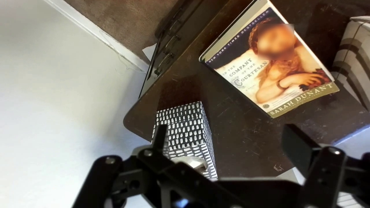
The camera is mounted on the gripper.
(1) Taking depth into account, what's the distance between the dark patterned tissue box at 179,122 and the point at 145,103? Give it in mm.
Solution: roughly 105 millimeters
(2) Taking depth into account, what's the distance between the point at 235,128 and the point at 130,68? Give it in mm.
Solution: roughly 796 millimeters
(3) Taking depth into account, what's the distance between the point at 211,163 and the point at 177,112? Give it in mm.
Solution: roughly 131 millimeters
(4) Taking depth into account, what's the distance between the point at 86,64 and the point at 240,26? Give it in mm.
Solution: roughly 794 millimeters
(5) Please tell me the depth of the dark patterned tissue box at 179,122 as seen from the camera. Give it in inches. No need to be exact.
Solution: It's roughly 17 inches from the lens.
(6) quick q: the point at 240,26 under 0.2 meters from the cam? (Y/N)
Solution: N
